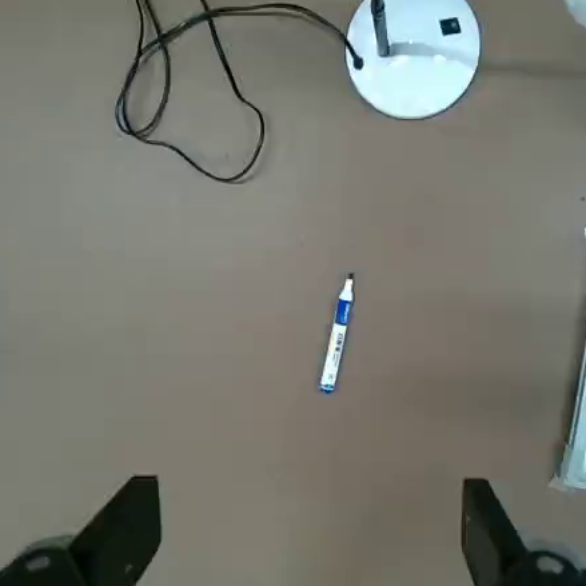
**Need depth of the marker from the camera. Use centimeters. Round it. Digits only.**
57

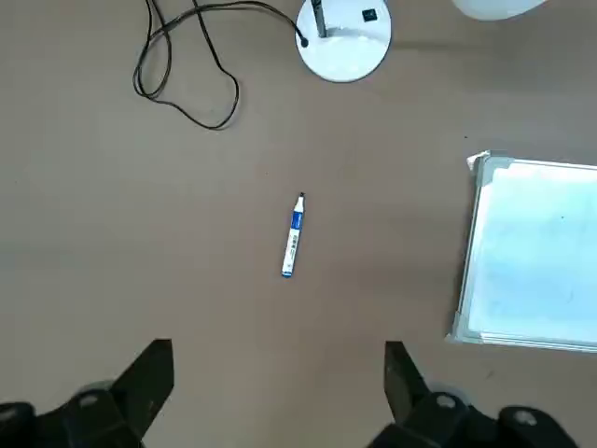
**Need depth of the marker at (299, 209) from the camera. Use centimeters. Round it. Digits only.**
57

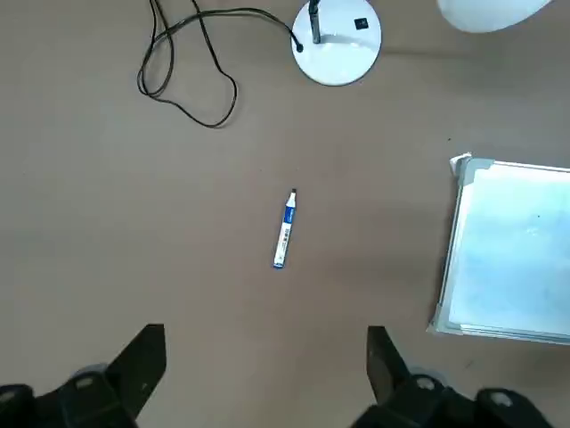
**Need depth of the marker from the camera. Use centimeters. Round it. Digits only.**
57

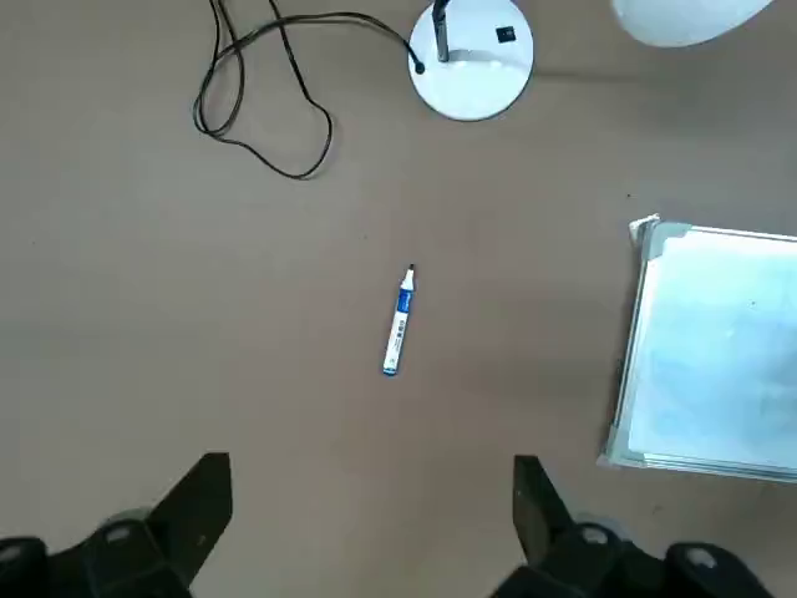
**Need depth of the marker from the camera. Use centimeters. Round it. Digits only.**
57

